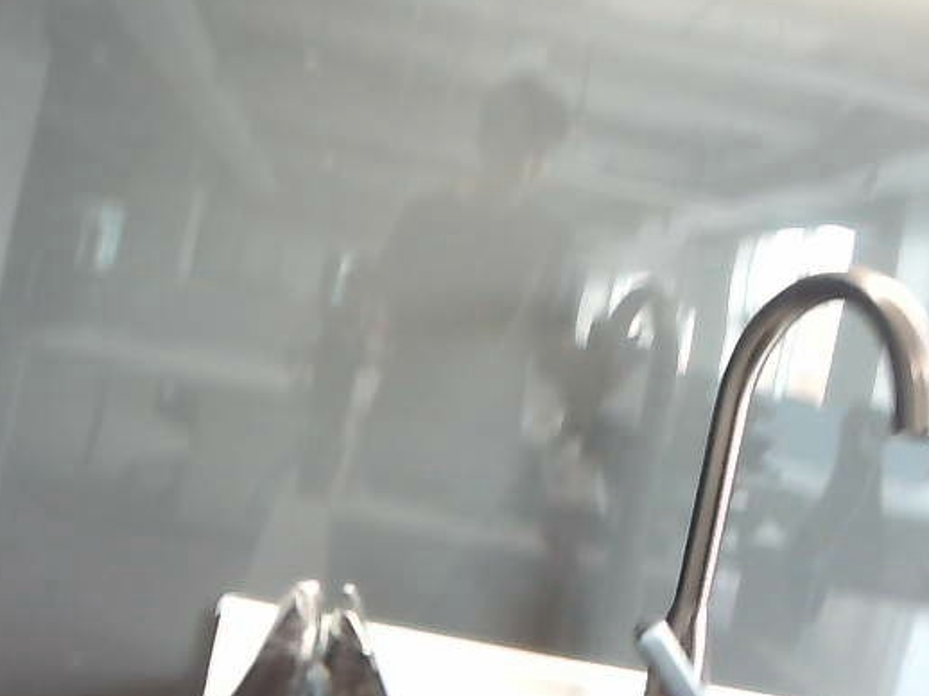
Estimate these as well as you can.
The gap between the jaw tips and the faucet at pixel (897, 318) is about 43.3 cm.
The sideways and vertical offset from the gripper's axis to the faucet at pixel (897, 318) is 26.7 cm to the right and 14.1 cm down.
